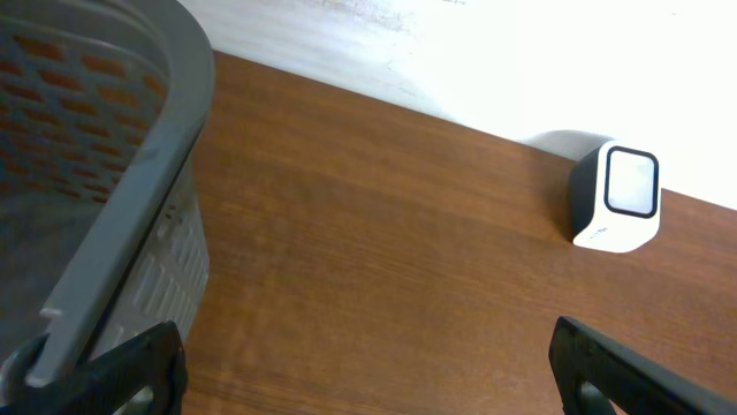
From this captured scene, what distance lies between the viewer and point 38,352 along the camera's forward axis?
11.4 cm

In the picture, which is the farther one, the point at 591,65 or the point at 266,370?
the point at 591,65

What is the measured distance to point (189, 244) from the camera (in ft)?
0.946

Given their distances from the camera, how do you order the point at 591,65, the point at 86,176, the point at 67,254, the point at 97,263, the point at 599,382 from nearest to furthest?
the point at 599,382, the point at 97,263, the point at 86,176, the point at 67,254, the point at 591,65

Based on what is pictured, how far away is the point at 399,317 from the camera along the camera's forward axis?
420mm

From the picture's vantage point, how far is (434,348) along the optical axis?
412 millimetres

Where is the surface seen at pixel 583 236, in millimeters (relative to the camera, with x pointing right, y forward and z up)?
(279, 487, -37)

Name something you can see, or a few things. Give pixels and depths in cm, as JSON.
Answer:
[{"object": "grey perforated basket", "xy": [104, 173], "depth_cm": 34.0}]

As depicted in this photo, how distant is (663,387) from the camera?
0.062 meters

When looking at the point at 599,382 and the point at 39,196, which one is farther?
the point at 39,196

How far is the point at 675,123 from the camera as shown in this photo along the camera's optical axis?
0.476m

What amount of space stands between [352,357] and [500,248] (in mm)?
232

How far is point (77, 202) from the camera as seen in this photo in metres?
0.397

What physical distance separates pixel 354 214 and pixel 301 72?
0.782 feet

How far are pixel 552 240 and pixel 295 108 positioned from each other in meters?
0.394

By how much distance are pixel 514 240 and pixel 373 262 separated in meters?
0.193

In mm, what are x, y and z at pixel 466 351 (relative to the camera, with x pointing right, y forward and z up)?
(108, 417, -159)

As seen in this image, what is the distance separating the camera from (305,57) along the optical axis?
0.524 metres
